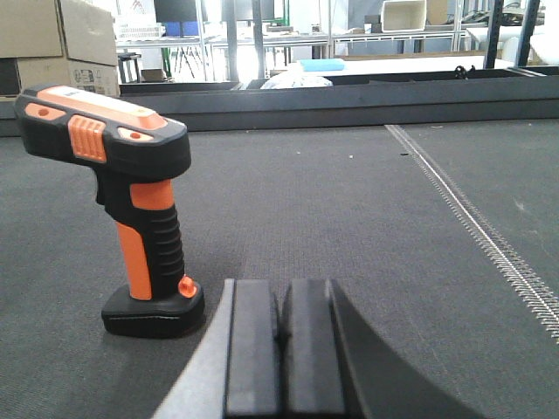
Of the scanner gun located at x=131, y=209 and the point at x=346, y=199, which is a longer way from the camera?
The point at x=346, y=199
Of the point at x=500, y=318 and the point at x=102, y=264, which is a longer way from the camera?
The point at x=102, y=264
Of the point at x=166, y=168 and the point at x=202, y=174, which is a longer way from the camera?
The point at x=202, y=174
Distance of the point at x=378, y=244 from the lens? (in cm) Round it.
45cm
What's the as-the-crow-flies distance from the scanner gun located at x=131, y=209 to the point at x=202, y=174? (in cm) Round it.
38cm
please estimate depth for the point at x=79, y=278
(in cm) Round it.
41cm
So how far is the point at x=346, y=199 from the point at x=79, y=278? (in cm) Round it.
32cm
